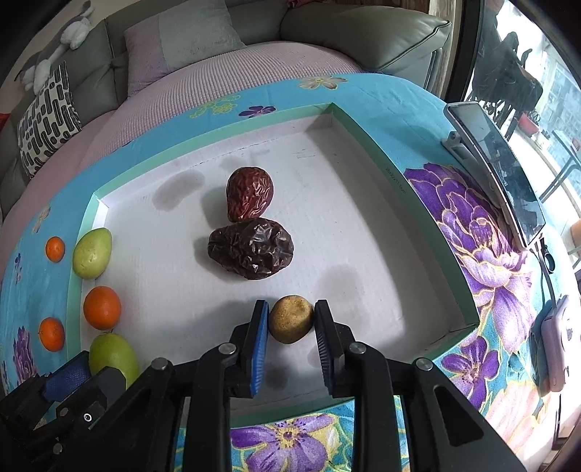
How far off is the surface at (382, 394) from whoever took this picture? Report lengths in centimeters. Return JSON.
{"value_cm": 5.4}

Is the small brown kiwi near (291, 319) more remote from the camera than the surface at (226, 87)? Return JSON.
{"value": false}

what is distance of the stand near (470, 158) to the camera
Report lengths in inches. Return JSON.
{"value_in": 6.9}

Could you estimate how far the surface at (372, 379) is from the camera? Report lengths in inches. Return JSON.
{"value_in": 2.4}

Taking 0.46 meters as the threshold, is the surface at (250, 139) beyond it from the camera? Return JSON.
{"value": false}

